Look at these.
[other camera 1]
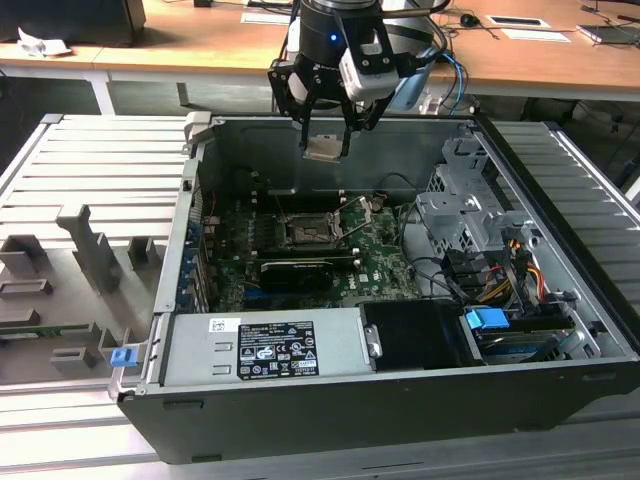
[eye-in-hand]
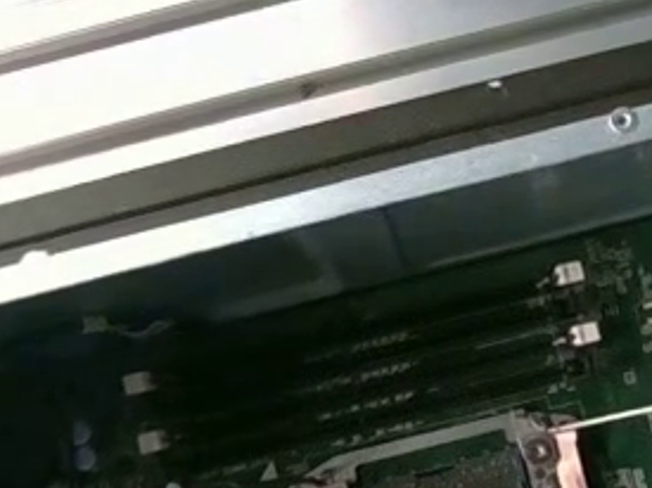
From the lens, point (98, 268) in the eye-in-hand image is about 19 centimeters away.
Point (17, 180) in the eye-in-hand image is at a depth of 38 centimeters.
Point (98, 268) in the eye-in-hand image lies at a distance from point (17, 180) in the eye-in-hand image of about 21 centimeters.
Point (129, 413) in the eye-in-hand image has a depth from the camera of 33 centimeters.
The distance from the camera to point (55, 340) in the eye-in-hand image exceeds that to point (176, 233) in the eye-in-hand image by 12 centimeters.
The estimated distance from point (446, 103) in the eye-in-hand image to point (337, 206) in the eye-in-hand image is 3 centimeters.
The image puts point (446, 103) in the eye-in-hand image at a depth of 18 centimeters.
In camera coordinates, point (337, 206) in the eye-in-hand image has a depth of 18 centimeters.
